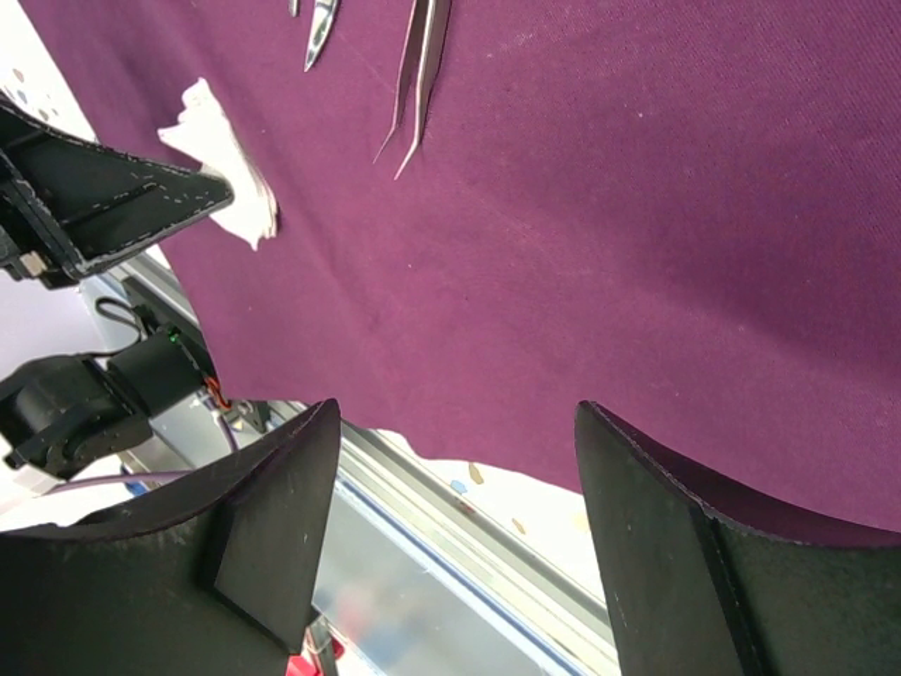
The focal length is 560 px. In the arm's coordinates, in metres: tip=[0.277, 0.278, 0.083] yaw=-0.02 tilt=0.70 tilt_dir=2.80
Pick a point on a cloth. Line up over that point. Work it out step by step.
Cloth: pixel (639, 218)
Where the gripper would land: (584, 300)
Gap right in the image ≈ 0.013 m
Gap up in the image ≈ 0.035 m
Image right, in the arm's axes = (cos(yaw), sin(yaw)) = (cos(-0.02), sin(-0.02)) = (1.000, -0.020)
Image up, in the arm's axes = (-sin(yaw), cos(yaw)) = (0.020, 1.000)
Move = gap right · image right + gap up · image up = 0.013 · (1.000, -0.020) + 0.035 · (0.020, 1.000) = (0.014, 0.035) m
New position = tip + move = (0.277, 0.278) + (0.014, 0.035) = (0.291, 0.313) m
Distance to move = √(0.014² + 0.035²) = 0.038 m
Lined up before moving (within 0.02 m)? 0.038 ≥ 0.02, so no
